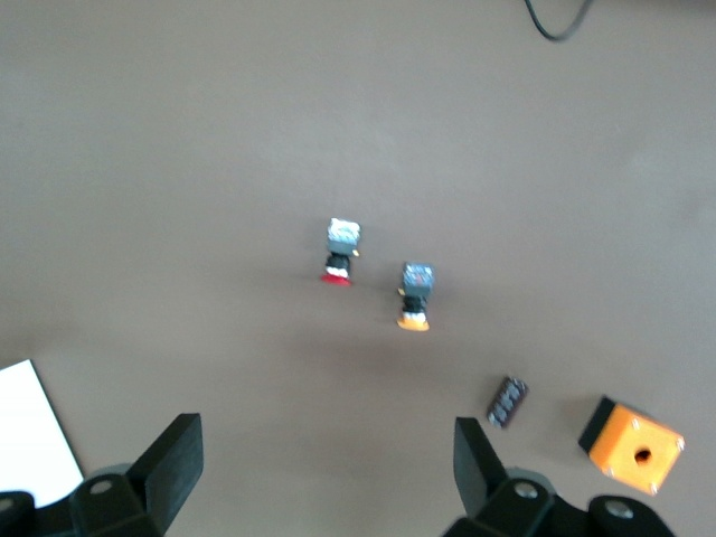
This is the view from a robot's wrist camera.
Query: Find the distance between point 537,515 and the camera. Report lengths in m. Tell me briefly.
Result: Approximately 0.096 m.
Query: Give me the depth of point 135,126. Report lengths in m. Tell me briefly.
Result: About 0.532 m from the camera.
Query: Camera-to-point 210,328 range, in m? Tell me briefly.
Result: Roughly 0.567 m from the viewpoint.
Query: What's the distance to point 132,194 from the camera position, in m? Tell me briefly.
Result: Somewhere near 0.544 m.
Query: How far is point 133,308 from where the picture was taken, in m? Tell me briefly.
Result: I'd estimate 0.565 m.
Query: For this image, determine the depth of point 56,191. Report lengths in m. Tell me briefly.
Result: About 0.546 m.
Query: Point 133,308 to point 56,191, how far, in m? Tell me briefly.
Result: 0.175 m
